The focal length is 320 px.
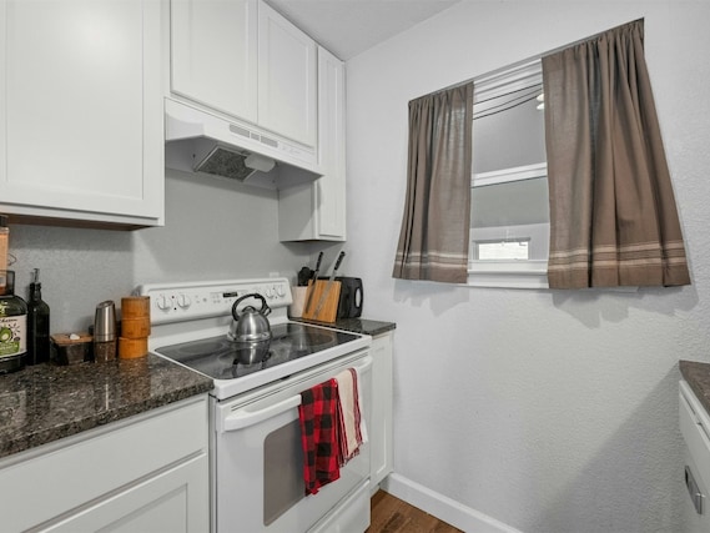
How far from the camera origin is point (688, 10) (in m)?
1.15

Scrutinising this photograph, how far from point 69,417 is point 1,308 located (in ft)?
1.83

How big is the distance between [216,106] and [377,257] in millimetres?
1110

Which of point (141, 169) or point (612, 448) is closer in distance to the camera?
point (141, 169)

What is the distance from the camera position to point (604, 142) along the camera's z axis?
48.7 inches

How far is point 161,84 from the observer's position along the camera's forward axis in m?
1.15

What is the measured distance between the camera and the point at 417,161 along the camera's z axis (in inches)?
67.6

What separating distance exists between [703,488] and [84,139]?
6.42 ft

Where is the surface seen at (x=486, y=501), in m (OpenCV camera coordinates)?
(0.61, 1.10, 1.56)

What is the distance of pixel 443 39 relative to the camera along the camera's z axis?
1677mm

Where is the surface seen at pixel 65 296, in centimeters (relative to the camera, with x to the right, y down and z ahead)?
(-108, 11, 116)

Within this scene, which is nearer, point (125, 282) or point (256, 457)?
point (256, 457)

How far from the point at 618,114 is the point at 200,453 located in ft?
5.99

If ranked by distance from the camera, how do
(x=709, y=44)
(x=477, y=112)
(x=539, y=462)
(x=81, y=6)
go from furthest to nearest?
(x=477, y=112), (x=539, y=462), (x=709, y=44), (x=81, y=6)

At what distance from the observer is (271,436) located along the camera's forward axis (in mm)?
1075

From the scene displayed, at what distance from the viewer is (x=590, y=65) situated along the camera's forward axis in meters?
1.30

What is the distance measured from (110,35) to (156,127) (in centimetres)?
28

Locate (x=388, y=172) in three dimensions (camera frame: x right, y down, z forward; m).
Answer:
(0.19, -0.54, 1.87)

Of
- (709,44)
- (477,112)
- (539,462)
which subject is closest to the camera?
(709,44)

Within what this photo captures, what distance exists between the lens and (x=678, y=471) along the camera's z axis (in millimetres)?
1169

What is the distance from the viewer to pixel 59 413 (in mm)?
706

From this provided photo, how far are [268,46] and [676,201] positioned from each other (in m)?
1.79

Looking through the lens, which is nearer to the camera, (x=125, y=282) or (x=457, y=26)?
(x=125, y=282)
